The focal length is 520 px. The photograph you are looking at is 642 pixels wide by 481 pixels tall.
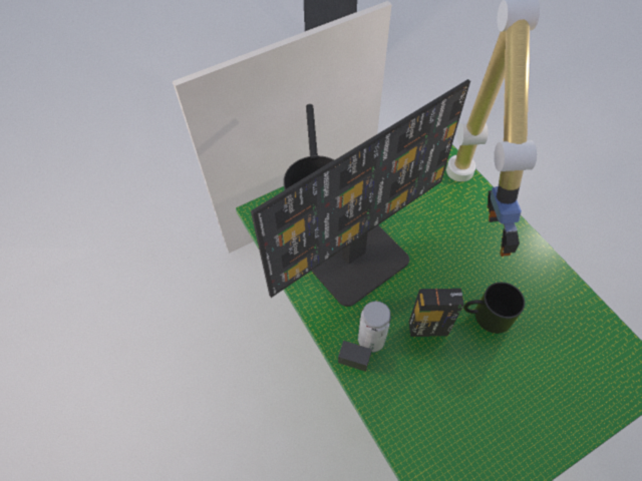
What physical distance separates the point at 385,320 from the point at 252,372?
0.860 m

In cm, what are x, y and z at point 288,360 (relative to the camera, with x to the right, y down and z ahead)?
(-11.4, 41.7, 181.0)

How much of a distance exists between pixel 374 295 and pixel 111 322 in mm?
1105

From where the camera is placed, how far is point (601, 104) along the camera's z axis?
2454mm

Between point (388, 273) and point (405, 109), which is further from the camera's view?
point (405, 109)

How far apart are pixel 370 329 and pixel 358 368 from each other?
0.131 m

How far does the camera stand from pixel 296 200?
914 millimetres

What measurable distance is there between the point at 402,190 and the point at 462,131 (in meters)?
0.276

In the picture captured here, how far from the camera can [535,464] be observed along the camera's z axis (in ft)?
3.469

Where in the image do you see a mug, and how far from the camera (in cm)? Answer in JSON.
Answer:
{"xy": [499, 303], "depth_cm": 124.5}

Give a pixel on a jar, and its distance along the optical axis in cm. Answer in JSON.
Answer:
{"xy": [374, 326], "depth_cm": 106.4}

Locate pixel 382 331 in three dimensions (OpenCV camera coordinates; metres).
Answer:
(0.129, 0.190, 1.086)

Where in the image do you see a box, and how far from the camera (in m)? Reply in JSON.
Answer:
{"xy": [435, 312], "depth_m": 1.091}

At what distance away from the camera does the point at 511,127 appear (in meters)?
0.993

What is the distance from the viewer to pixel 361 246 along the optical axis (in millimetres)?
1270

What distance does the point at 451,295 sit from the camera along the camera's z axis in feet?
3.519

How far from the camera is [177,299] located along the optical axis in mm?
1942

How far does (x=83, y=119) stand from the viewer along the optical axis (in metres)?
2.446

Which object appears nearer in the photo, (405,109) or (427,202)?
(427,202)

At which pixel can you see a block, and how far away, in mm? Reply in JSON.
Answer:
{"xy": [354, 356], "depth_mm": 1140}

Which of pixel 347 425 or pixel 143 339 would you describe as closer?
pixel 347 425
